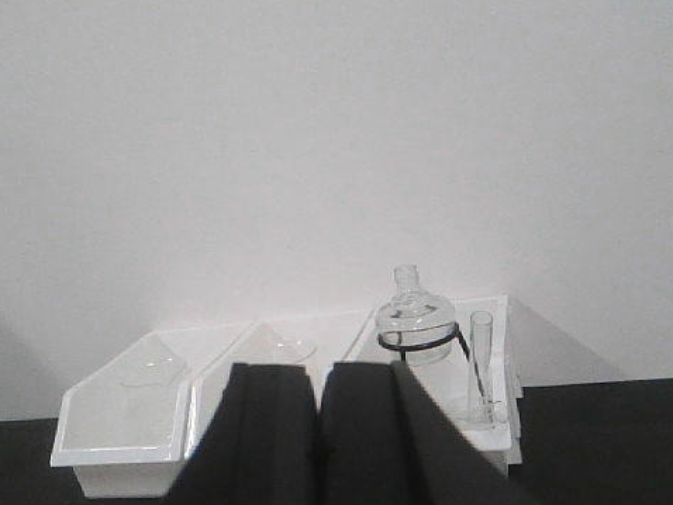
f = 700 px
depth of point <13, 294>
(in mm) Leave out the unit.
977
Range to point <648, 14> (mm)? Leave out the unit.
707
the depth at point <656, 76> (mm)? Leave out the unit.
719
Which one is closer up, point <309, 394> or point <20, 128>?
point <309, 394>
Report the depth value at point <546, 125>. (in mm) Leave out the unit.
756
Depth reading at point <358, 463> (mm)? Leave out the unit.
91
